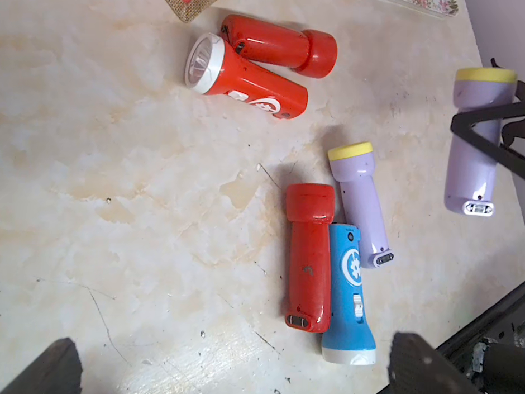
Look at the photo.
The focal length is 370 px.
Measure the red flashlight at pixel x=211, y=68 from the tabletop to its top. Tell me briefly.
It stands 0.047 metres high.
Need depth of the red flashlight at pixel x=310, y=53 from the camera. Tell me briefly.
Roughly 0.376 metres.
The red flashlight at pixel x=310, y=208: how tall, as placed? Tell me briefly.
I'd say 0.042 metres.
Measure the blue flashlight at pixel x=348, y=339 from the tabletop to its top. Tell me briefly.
It stands 0.047 metres high.
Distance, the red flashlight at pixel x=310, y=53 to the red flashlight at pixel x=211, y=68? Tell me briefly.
Looks like 0.125 metres.
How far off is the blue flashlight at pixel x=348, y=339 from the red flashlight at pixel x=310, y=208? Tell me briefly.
Around 0.112 metres, point to point.
